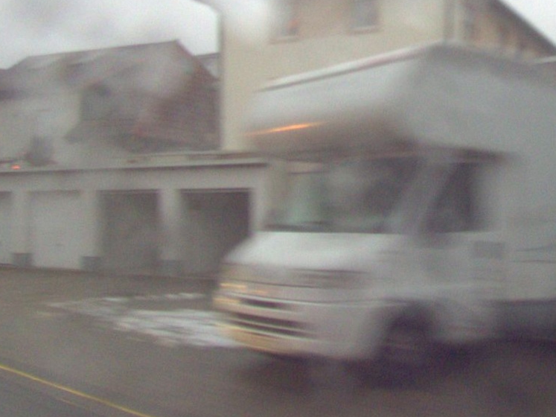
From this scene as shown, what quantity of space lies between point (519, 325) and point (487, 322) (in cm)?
36

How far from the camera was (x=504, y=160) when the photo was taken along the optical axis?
6.71m

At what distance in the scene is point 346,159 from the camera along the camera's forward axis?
24.0ft

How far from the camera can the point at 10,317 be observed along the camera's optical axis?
12.1 m

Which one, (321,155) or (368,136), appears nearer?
(368,136)

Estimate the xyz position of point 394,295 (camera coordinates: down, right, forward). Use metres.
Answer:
(0.68, 0.94, 5.91)

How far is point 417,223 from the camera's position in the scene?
616 centimetres

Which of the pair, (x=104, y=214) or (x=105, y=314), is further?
(x=104, y=214)

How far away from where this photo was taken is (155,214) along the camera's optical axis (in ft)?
72.7

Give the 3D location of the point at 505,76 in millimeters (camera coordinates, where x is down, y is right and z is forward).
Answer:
(-1179, 2085, 6577)

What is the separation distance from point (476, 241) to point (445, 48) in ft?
5.51

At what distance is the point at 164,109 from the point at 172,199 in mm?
14363

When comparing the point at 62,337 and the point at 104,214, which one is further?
the point at 104,214

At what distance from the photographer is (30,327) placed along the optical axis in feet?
36.0

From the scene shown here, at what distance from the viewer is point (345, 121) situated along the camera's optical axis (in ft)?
20.7

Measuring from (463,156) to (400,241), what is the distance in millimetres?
1117

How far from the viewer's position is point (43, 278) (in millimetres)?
20632

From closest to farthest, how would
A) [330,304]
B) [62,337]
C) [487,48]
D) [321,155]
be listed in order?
[330,304] → [487,48] → [321,155] → [62,337]

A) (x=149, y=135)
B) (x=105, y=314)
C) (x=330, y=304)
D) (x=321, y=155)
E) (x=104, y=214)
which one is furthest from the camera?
(x=149, y=135)

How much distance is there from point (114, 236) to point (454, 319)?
15998 mm

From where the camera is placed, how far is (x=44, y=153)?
28.3 meters

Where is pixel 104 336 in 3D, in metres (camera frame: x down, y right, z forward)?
(1.58, -2.14, 9.86)

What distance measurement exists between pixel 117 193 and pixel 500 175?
47.8 feet
